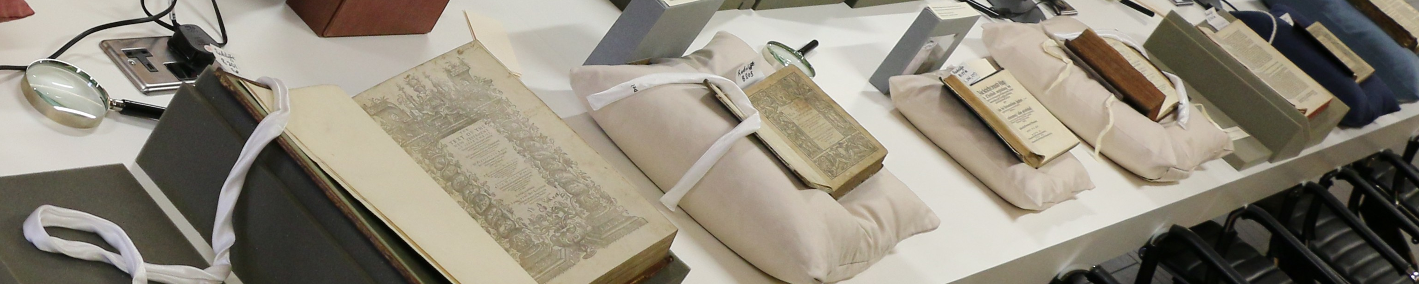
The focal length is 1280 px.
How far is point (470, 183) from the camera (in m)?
1.243
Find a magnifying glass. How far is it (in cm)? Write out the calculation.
Location: (75, 95)
Opposite edges: (20, 78), (161, 117)
Size in the image = √((161 − 20)² + (117 − 78)²) = 146 px
Real size ≈ 14.2 cm
Depth = focal length × real size ÷ size in the image = 1280 × 14.2 ÷ 146 = 124.5 cm
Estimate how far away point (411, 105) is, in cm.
128.5
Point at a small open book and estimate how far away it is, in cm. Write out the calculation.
Location: (812, 132)
Opposite edges: (711, 88), (870, 176)
Size in the image = √((870 − 711)² + (176 − 88)²) = 182 px
Real size ≈ 22.4 cm
Depth = focal length × real size ÷ size in the image = 1280 × 22.4 ÷ 182 = 157.5 cm
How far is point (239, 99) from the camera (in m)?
1.117
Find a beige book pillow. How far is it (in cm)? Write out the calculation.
Location: (1093, 114)
Opposite edges: (985, 29), (1195, 165)
Size in the image = √((1195 − 985)² + (165 − 29)²) = 250 px
Real size ≈ 38.7 cm
Depth = focal length × real size ÷ size in the image = 1280 × 38.7 ÷ 250 = 198.1 cm
